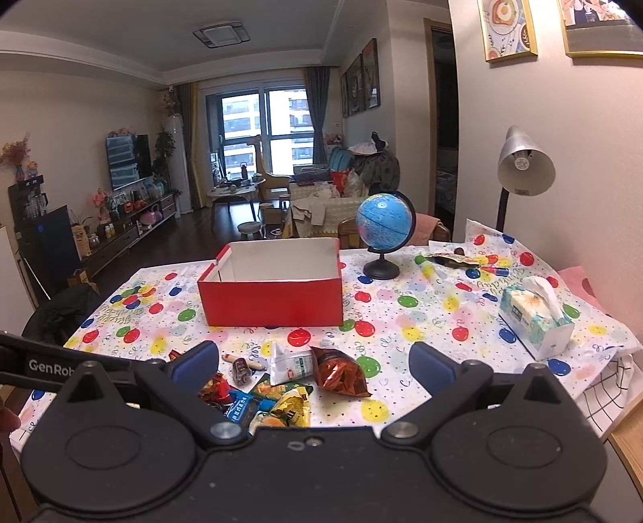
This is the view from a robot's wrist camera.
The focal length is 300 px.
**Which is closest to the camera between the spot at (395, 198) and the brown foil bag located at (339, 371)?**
The brown foil bag located at (339, 371).

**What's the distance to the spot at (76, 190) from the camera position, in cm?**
About 231.9 cm.

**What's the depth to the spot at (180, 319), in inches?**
About 23.9 in.

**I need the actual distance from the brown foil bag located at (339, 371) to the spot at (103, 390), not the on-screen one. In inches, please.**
About 13.6 in.

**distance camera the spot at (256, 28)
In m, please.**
About 2.705 m.

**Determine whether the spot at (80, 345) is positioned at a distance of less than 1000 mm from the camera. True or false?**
True.

